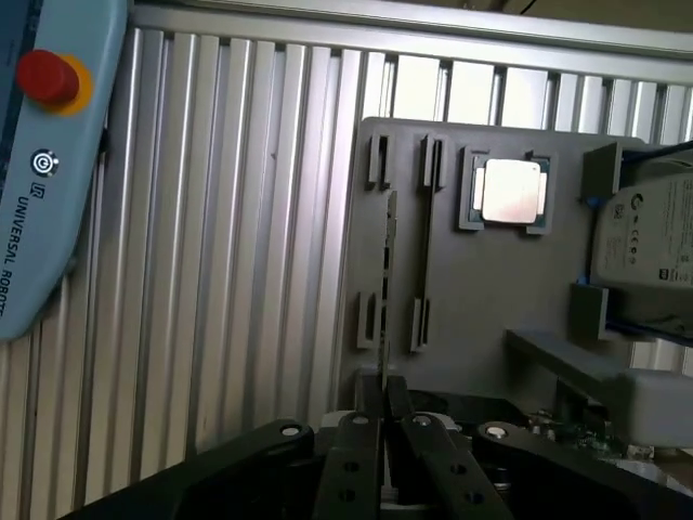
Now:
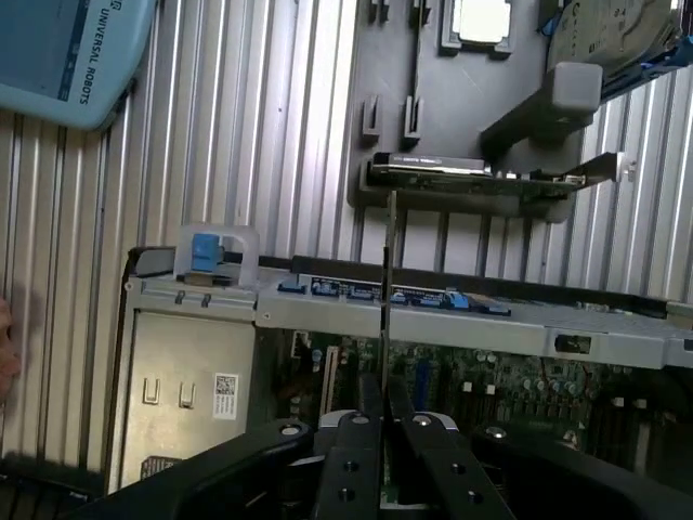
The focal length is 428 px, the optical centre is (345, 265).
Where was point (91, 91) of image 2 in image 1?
[7, 299]
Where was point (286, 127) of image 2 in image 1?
[261, 320]
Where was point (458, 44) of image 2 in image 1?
[480, 225]
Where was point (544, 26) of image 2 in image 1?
[588, 198]
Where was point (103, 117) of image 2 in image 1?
[24, 328]
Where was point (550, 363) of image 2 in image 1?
out of view
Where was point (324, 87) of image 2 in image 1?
[309, 269]
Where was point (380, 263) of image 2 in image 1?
hidden
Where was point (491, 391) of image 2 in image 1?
out of view
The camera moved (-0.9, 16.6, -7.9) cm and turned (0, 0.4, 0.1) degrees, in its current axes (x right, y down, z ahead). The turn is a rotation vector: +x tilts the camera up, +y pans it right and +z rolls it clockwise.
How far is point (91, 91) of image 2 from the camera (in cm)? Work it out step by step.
In image 1: (7, 299)
Lens distortion: small
Corrected for the turn = (7, 299) rotated by (0, -0.4, -0.1) degrees = (2, 300)
Disparity in y = 300 - 91 = 209 px
Pixels from centre = 300 - 265 = 35 px
Depth = (focal length × move down - pixels from centre × move ahead) / disparity = (428 × 16.6 - 35 × (-7.9)) / 209 = (7104.8 - (-276.5)) / 209 = 7381.3 / 209 = 35.3 cm
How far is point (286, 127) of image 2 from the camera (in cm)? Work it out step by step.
In image 1: (261, 320)
Lens distortion: small
Corrected for the turn = (261, 320) rotated by (0, -0.4, -0.1) degrees = (258, 320)
Disparity in y = 320 - 127 = 193 px
Pixels from centre = 320 - 265 = 55 px
Depth = (focal length × move down - pixels from centre × move ahead) / disparity = (428 × 16.6 - 55 × (-7.9)) / 193 = (7104.8 - (-434.5)) / 193 = 7539.3 / 193 = 39.1 cm
